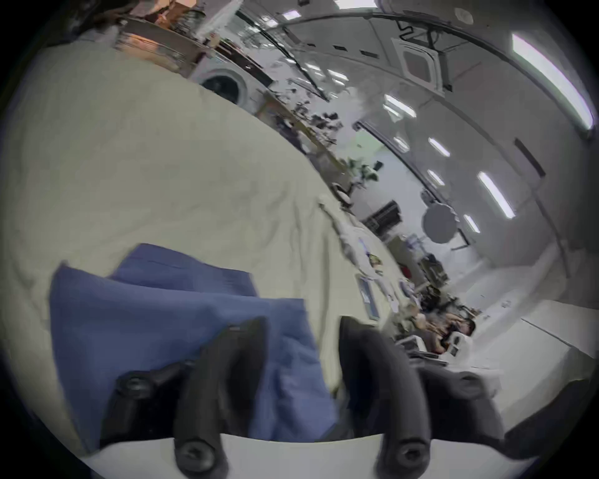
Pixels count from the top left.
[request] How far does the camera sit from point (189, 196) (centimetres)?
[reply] 22
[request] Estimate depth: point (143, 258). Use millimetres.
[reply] 126
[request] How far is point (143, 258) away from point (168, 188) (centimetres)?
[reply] 12
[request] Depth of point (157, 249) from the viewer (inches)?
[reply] 6
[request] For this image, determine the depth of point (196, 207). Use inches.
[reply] 9
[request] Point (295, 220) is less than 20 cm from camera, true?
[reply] No
